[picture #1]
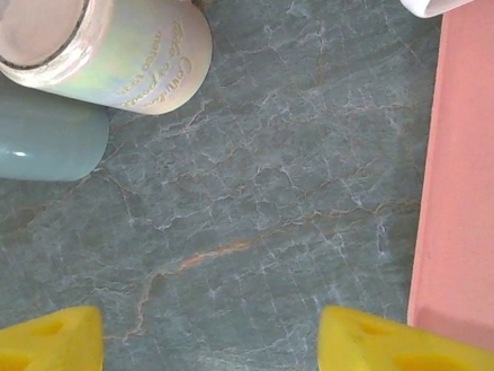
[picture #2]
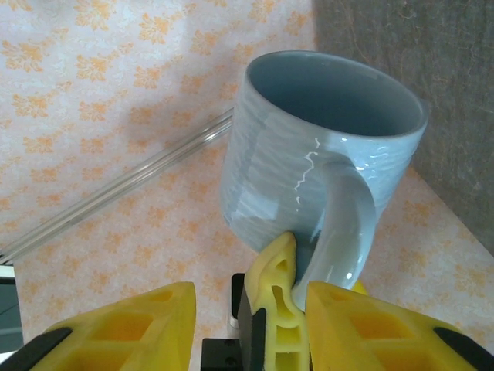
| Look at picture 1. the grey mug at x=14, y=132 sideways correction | 0.117 meters left |
